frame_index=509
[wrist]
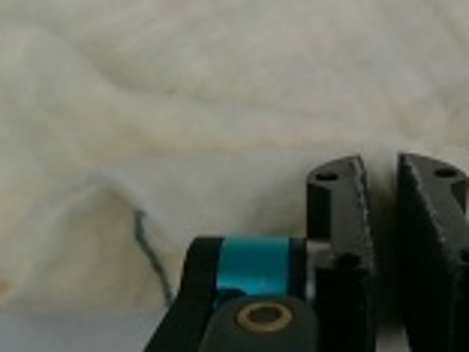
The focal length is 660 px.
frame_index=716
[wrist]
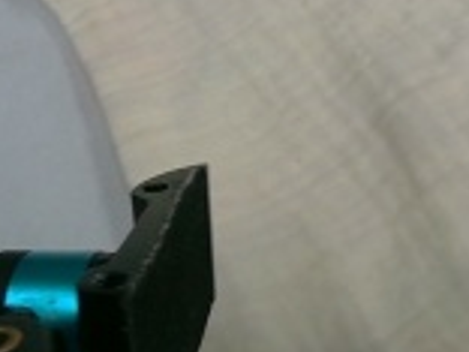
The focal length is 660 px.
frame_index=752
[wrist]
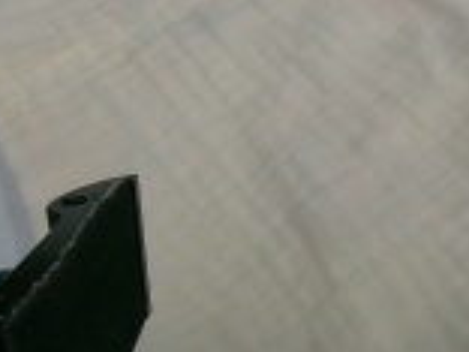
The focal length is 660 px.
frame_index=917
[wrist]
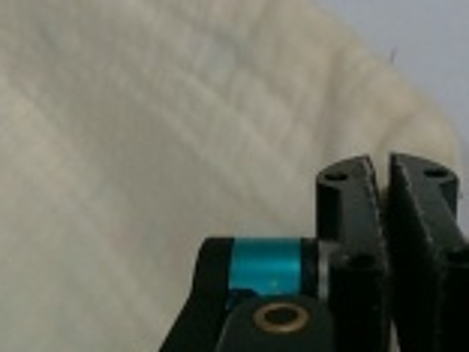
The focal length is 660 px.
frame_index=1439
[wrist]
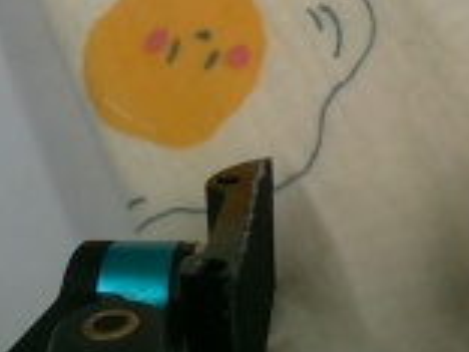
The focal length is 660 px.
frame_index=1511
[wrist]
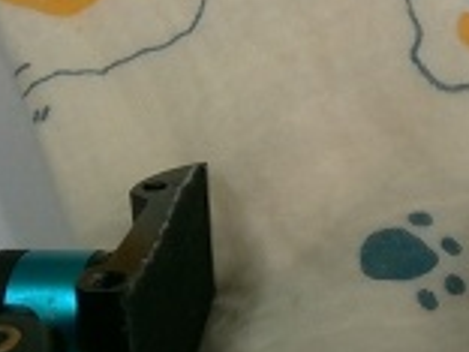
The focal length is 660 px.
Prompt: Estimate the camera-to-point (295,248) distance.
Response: Its depth is about 0.092 meters.

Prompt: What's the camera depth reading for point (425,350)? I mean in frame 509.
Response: About 0.085 meters from the camera.

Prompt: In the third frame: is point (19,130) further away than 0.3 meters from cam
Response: No.

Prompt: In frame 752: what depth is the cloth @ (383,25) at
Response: Its depth is about 0.197 meters.

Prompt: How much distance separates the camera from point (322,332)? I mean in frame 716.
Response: It's about 0.137 meters away.

